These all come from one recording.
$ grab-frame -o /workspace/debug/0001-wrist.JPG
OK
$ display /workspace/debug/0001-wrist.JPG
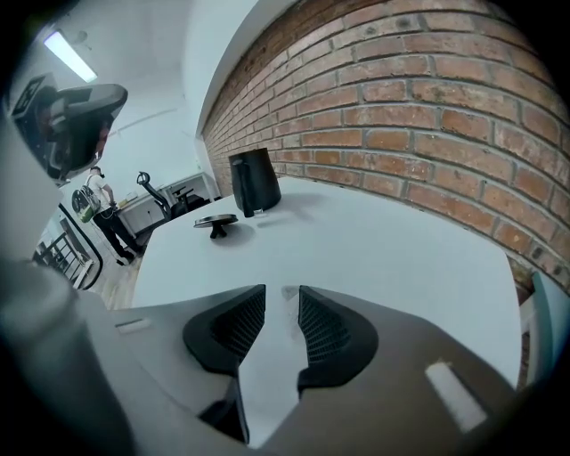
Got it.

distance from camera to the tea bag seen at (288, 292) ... 156mm
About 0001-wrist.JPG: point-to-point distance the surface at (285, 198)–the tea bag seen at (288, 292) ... 291mm
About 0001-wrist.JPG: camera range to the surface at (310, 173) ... 499mm
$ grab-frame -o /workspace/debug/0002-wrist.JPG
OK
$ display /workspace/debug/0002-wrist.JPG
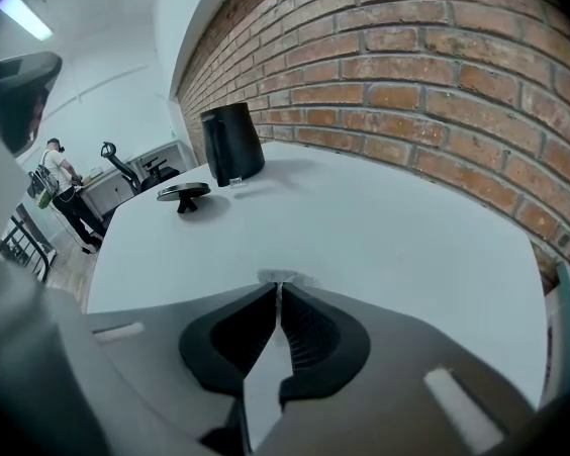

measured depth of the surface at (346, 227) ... 184mm
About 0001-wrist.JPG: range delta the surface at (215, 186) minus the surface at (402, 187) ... 2332mm
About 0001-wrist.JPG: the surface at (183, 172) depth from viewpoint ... 2183mm
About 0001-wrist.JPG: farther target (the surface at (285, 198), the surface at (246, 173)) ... the surface at (285, 198)
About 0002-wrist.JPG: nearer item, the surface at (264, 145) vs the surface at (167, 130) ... the surface at (264, 145)
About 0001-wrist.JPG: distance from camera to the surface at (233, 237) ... 268mm
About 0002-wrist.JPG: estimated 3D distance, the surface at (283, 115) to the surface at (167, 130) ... 2679mm
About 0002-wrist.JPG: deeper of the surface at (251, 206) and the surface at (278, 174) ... the surface at (278, 174)
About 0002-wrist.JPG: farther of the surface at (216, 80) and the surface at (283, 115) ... the surface at (216, 80)
